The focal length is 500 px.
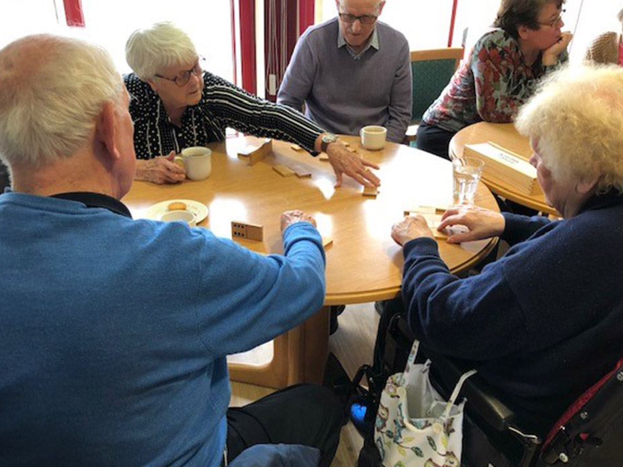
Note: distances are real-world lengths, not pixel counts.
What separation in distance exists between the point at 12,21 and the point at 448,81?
2575mm

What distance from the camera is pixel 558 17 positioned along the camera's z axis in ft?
7.53

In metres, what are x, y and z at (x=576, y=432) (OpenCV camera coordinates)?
(0.48, 0.36, 0.91)

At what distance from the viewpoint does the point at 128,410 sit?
700 millimetres

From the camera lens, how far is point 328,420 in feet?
4.09

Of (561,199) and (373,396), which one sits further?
(373,396)

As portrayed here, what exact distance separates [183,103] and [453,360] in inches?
47.3

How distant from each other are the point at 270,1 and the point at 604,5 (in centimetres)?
338

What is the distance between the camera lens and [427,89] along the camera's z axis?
9.97 ft

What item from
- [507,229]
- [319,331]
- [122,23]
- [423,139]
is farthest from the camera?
[122,23]

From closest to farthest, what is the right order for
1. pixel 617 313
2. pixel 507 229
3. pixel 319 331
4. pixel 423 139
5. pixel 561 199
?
pixel 617 313, pixel 561 199, pixel 507 229, pixel 319 331, pixel 423 139

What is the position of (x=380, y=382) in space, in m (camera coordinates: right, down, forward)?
(0.20, 0.43, 1.44)

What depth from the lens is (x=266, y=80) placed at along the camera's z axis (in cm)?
353

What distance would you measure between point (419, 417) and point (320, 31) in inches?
74.9

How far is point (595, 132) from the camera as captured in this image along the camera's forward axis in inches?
37.4

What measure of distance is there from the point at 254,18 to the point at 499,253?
2242 millimetres

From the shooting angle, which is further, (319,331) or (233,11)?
(233,11)

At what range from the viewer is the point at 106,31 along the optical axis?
3.18 m

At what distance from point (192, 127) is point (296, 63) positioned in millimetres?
850

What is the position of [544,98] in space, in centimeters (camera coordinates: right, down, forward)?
(50, -29, 106)

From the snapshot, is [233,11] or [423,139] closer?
[423,139]

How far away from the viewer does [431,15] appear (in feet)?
13.4

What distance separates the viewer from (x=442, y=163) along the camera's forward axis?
1.82 meters
